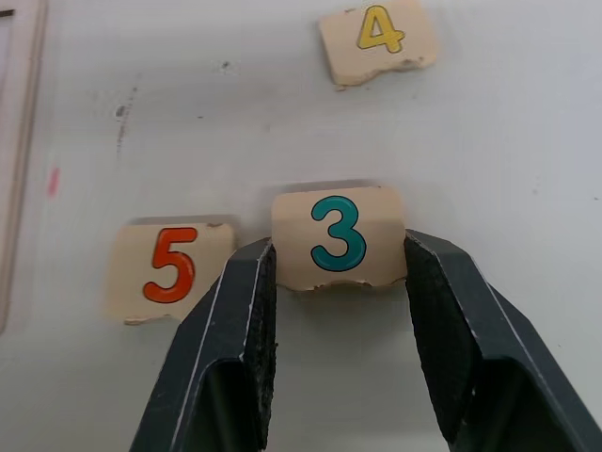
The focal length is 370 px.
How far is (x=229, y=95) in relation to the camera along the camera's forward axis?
0.126 m

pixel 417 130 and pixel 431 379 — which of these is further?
pixel 417 130

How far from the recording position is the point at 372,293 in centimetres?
10.3

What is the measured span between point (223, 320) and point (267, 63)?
9.7 cm

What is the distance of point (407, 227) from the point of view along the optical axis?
108mm

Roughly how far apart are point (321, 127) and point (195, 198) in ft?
0.151

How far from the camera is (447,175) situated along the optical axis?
111 millimetres

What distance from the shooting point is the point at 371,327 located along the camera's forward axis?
9.9cm

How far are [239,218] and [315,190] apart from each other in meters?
0.025

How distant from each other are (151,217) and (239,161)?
0.106 ft

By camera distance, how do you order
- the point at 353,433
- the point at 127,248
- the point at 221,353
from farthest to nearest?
1. the point at 127,248
2. the point at 353,433
3. the point at 221,353

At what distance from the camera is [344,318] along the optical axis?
0.100m

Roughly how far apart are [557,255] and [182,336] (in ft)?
0.329

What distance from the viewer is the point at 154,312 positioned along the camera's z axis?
4.04 inches

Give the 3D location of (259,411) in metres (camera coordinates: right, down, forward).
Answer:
(-0.007, 0.034, 0.065)

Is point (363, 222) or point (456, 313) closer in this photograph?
point (456, 313)

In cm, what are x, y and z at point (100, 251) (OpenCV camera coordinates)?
(-6.1, 0.9, 11.1)

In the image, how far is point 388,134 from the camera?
117 millimetres

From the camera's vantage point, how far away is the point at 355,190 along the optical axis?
0.336 ft

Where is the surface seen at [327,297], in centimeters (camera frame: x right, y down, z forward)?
(0.8, 2.1, 10.3)

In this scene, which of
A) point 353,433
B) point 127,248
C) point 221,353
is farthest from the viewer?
point 127,248

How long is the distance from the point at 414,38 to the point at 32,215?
0.455 feet
